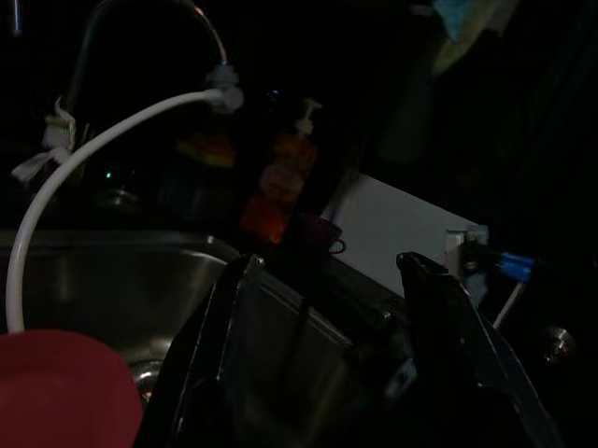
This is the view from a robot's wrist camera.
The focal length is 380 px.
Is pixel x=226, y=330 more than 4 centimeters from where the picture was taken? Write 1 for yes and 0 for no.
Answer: 1
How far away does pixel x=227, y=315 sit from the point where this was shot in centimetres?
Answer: I'd estimate 7.6 centimeters.
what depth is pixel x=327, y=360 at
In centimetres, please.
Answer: Around 53.2 centimeters.
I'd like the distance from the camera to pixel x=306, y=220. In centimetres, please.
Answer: Somewhere near 73.1 centimeters.
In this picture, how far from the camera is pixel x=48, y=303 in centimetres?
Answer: 43.6 centimeters or so.
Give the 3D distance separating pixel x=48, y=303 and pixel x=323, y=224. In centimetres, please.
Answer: It comes to 49.6 centimeters.
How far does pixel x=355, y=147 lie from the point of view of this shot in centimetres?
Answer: Close to 87.7 centimeters.
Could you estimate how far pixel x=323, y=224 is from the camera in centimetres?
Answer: 79.1 centimeters or so.
